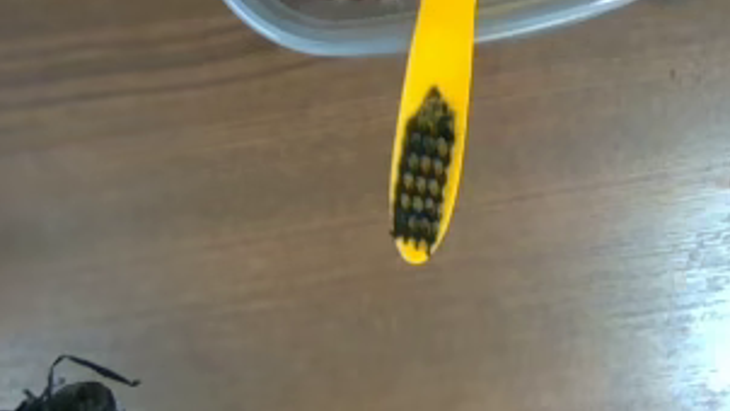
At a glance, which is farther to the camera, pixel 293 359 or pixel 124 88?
pixel 293 359

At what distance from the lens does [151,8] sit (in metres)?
0.322

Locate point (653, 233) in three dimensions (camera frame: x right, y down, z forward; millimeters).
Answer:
(128, 13, 335)

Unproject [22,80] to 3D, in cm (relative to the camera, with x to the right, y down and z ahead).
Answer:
(-13.5, -5.1, 34.1)

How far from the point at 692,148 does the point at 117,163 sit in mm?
243

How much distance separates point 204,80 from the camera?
33.1 cm

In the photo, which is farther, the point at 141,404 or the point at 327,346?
the point at 141,404

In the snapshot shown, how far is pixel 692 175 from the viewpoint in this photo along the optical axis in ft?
1.057

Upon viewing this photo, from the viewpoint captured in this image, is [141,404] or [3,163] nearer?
[3,163]

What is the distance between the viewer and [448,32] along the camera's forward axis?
233mm

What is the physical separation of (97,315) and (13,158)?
0.079 metres

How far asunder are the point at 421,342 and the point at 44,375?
17.5cm

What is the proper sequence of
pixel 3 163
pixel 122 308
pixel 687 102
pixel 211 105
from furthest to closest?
1. pixel 122 308
2. pixel 3 163
3. pixel 211 105
4. pixel 687 102

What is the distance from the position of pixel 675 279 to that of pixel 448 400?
4.83 inches

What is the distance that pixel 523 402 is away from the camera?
379 millimetres

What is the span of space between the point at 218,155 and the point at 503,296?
13.9 centimetres

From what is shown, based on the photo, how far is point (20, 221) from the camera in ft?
1.206

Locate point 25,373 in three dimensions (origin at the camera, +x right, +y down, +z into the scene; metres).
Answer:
(-0.153, 0.076, 0.401)

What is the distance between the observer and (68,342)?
391 mm

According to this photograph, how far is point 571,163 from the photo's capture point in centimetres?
32.6

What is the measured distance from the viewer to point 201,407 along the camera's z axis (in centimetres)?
39.9

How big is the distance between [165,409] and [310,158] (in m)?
0.149

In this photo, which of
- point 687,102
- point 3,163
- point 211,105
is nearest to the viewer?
point 687,102
